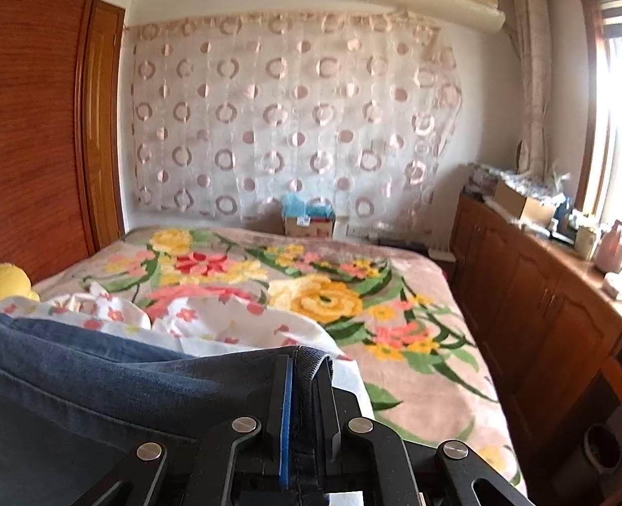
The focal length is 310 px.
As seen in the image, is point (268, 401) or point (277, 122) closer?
point (268, 401)

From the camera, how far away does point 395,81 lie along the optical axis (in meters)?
1.772

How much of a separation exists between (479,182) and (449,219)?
0.355 meters

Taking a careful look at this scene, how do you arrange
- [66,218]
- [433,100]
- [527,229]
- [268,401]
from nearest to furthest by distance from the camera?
[268,401] → [66,218] → [527,229] → [433,100]

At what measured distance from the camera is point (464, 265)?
181.5cm

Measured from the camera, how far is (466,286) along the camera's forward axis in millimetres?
1745

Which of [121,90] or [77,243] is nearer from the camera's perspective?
[77,243]

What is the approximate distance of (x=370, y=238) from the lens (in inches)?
81.14

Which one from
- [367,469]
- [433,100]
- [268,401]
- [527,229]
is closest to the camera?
[367,469]

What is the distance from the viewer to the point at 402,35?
65.21 inches

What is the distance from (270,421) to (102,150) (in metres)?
2.390

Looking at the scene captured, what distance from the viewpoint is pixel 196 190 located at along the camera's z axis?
209.6cm

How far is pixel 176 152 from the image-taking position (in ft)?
6.590

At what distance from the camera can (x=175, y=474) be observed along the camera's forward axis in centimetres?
5.6

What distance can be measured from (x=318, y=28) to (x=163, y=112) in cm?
120.9

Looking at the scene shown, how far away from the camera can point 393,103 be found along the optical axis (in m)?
1.821

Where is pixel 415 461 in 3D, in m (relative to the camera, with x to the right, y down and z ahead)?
(0.027, 0.051, 0.063)

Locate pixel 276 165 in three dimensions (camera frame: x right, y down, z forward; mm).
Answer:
(-227, -588, 2024)

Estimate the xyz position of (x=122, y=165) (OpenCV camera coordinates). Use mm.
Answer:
(-1441, -723, 2046)

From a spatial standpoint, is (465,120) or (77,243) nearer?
(77,243)

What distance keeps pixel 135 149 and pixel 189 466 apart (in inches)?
97.42

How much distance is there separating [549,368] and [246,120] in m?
2.160

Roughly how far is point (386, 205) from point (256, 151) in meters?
0.929
